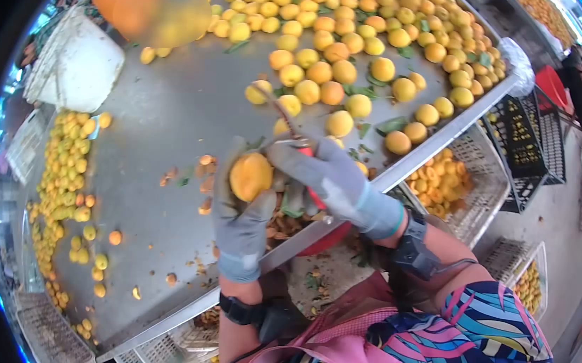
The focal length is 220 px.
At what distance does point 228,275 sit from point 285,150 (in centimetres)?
16.3

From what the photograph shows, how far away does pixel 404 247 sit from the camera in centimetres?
19.2

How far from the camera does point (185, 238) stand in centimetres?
38.2

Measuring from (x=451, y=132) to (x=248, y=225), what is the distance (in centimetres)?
36.4

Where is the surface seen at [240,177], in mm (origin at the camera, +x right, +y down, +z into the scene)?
(-52, -4, 218)

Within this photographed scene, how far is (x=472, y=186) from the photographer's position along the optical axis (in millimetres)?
618

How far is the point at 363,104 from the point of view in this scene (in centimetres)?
34.4

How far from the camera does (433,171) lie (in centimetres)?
60.0

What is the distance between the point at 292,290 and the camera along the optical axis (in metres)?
0.722

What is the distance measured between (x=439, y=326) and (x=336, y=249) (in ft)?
1.835

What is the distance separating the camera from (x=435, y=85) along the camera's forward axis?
1.203ft

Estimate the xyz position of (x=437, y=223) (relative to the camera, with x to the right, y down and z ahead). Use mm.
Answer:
(261, 71, 316)

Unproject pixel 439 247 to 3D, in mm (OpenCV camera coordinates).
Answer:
(188, 82, 218)

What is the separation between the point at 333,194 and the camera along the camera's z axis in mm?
198

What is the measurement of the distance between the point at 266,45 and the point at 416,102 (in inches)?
14.13

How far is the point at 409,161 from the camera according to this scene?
312 millimetres

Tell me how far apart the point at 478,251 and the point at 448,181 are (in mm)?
403

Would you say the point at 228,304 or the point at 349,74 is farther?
the point at 349,74

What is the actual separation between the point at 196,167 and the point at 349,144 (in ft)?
0.948
